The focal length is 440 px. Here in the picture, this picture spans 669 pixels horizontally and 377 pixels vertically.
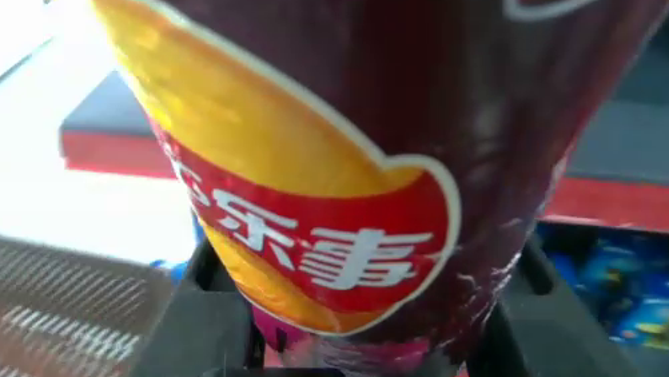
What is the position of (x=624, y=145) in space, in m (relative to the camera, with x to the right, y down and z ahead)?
(0.271, -0.041, 0.414)

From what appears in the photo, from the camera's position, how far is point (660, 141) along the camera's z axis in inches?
16.72

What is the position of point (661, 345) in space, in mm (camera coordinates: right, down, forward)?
(521, 250, 707)

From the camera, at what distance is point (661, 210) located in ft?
1.306

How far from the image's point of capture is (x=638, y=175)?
15.24 inches

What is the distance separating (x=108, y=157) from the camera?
1.384 ft

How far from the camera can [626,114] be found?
0.454 metres

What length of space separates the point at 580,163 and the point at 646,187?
0.204ft

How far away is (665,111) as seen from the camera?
0.466 m

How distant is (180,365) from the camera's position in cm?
6.7

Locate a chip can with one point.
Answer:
(334, 111)

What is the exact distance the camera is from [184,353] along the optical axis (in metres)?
0.070
